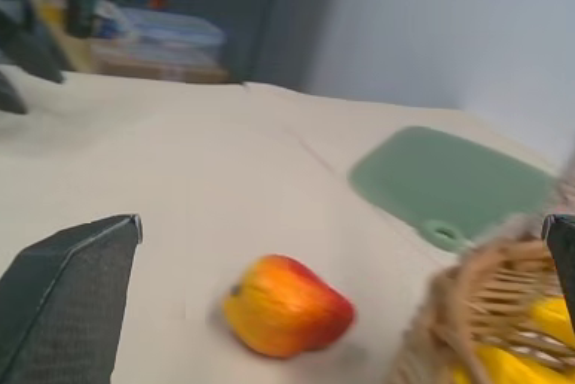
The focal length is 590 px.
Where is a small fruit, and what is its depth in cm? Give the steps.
Location: (287, 305)
Edge pixels: (239, 278), (326, 346)
Apparent size = sqrt((326 - 239)**2 + (346 - 278)**2) = 110 px
True size ~ 6.0 cm
Distance = focal length * true size / apparent size = 590 * 6.0 / 110 = 32.2 cm
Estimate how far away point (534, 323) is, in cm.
27.9
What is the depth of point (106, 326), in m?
0.09
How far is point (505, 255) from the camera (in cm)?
26.0
